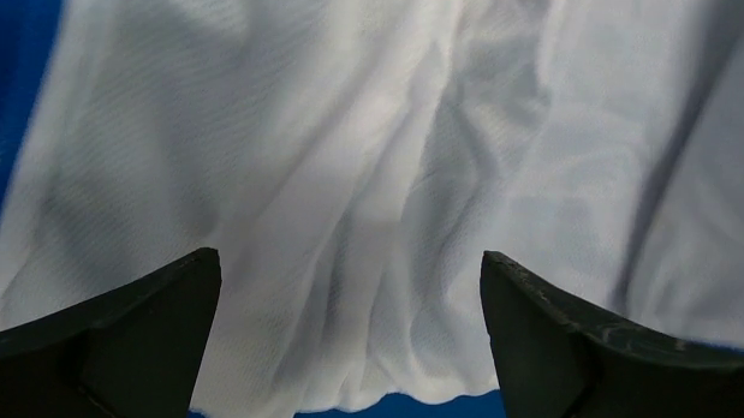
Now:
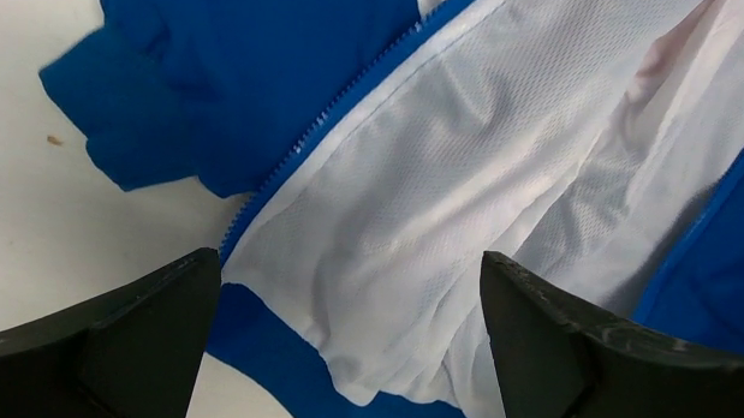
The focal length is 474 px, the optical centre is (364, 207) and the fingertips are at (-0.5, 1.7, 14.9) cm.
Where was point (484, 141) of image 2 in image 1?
[253, 72]
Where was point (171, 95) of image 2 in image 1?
out of view
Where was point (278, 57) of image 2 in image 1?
out of view
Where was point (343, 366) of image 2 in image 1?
out of view
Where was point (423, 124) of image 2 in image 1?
[159, 76]
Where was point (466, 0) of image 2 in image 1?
out of view
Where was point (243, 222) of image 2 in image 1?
out of view
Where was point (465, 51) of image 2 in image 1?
out of view
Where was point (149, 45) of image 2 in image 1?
out of view
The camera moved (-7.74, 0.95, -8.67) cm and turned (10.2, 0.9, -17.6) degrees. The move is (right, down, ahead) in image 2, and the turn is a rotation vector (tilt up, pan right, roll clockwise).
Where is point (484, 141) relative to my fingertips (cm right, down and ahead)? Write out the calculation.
In image 1: (253, 72)
Lens distortion: small
With the camera's turn undone = (253, 72) rotated by (-10.2, -0.9, 17.6) degrees = (282, 131)
Shift in x = 282 - 484 = -202 px
Pixels from centre = 282 - 364 = -82 px
Depth = (focal length * move right - pixels from centre * move ahead) / shift = (474 * (-7.74) - (-82) * (-8.67)) / (-202) = (-3668.76 - 710.94) / (-202) = -4379.7 / (-202) = 21.7 cm
Right of the camera = (x - centre x) * depth / focal length = (484 - 364) * 21.7 / 474 = 5.5 cm
Down from the camera = (y - centre y) * depth / focal length = (141 - 207) * 21.7 / 474 = -3.0 cm
Offset = (right, down, depth) - fingertips = (5.5, -3.0, 21.7) - (-0.5, 1.7, 14.9) = (6.0, -4.7, 6.8) cm
Would closing now pinch that exact spot? no
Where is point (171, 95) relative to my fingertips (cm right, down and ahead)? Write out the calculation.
In image 1: out of view, so can't triangulate
Estimated depth ~ 19.1 cm
Right of the camera ~ -7.9 cm
Down from the camera ~ -4.6 cm
Offset = (right, down, depth) - fingertips = (-7.9, -4.6, 19.1) - (-0.5, 1.7, 14.9) = (-7.4, -6.3, 4.2) cm
Would closing now pinch that exact spot? no
